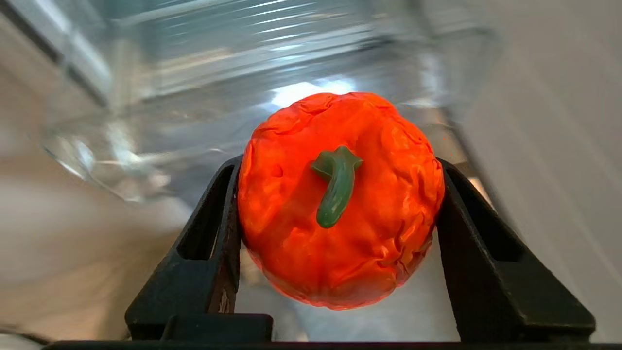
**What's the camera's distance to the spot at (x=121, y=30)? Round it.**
It's 20 inches away.

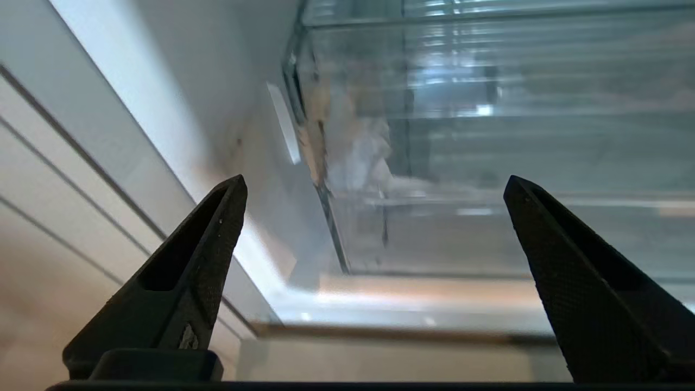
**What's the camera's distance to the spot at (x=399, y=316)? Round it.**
It's 9 inches away.

